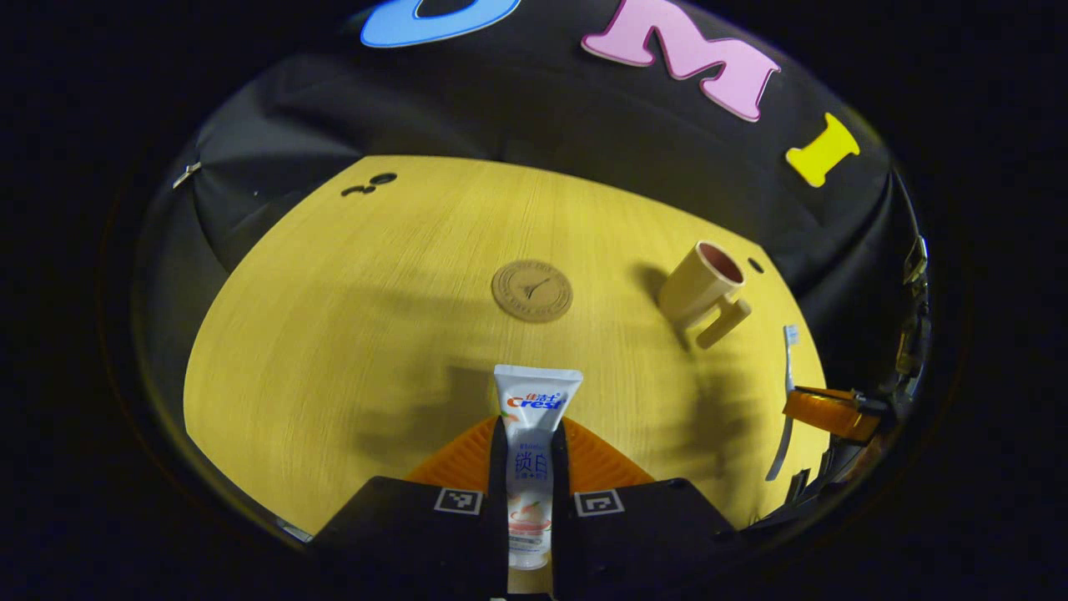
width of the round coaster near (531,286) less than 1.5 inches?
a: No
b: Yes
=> a: No
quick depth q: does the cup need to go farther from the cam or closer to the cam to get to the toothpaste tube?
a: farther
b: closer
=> b: closer
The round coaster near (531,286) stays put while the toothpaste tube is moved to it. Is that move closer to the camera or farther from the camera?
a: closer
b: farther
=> b: farther
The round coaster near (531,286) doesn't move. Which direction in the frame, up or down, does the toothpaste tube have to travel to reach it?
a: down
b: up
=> b: up
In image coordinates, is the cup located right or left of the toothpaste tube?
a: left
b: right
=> b: right
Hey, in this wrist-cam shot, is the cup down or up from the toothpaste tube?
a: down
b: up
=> b: up
